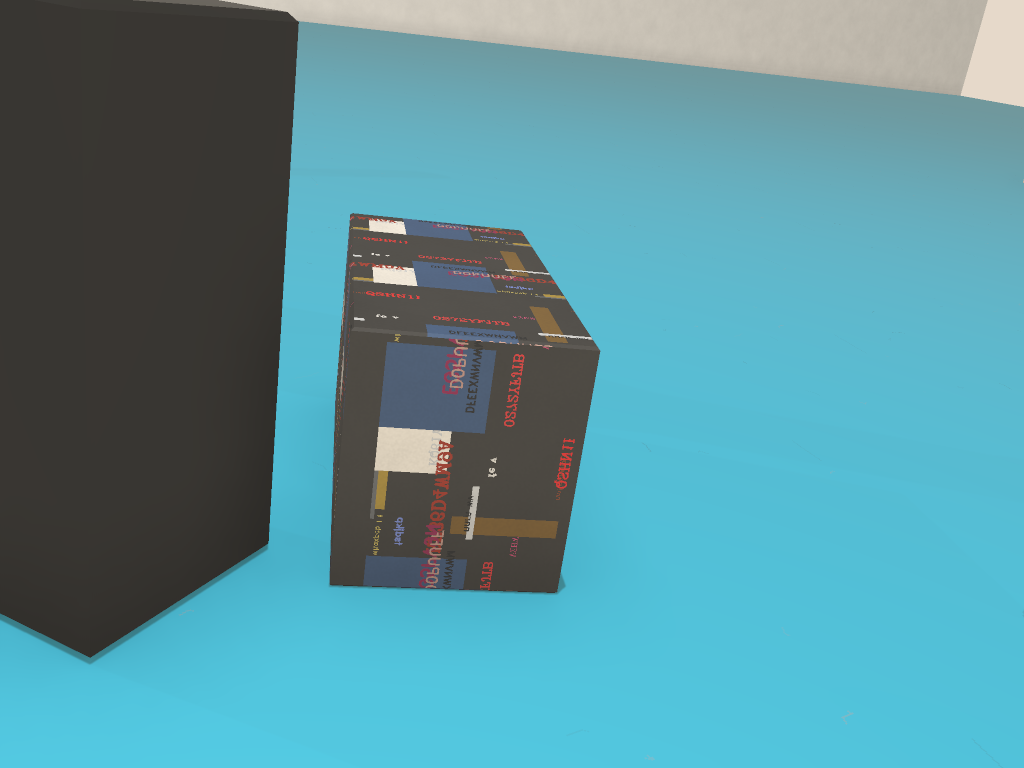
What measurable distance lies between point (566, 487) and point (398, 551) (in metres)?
0.050

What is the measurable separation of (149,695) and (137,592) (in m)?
0.027

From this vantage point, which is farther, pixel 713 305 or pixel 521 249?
pixel 713 305

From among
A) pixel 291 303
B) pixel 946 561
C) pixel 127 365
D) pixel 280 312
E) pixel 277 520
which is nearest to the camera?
pixel 127 365

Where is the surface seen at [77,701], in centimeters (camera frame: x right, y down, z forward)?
(-9.7, 7.1, 22.7)

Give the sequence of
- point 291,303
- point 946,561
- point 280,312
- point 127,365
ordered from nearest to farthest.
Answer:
point 127,365, point 280,312, point 946,561, point 291,303

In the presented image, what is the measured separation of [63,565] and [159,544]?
2.4 centimetres

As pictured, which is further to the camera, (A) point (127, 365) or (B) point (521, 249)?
(B) point (521, 249)

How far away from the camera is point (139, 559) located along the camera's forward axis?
0.802 feet

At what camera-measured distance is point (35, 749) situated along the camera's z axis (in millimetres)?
212

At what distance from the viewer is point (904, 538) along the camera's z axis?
35.9 cm

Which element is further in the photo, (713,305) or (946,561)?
(713,305)

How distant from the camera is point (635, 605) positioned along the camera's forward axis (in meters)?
0.295

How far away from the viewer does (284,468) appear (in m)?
0.344

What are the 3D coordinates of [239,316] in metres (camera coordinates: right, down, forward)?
(-0.068, -0.017, 0.254)

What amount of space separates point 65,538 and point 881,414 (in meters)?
0.371

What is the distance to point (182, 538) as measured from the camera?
0.844ft

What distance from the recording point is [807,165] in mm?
1355

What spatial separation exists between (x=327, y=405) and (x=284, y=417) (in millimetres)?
21

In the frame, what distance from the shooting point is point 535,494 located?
281 millimetres

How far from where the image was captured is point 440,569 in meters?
0.285

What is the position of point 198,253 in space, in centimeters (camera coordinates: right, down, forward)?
(-7.2, -3.0, 23.4)
